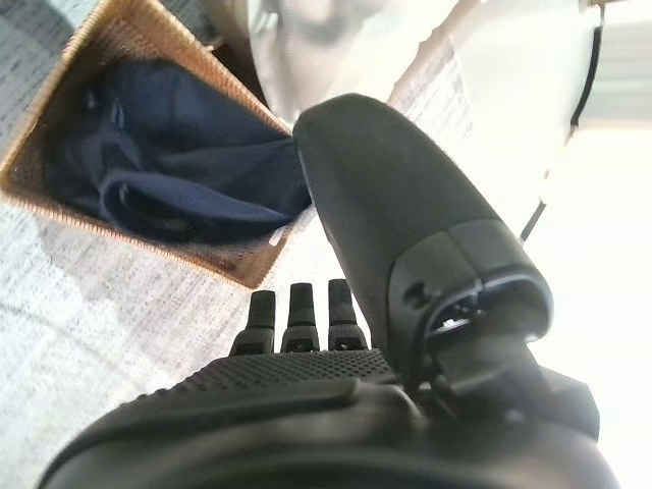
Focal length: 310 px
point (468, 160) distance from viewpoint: 65 inches.
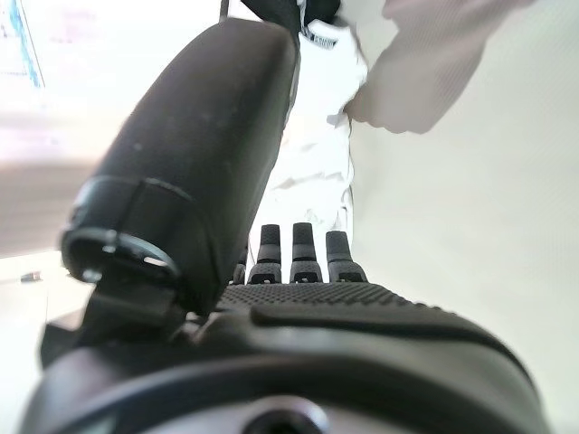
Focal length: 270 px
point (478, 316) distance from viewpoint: 12 inches.
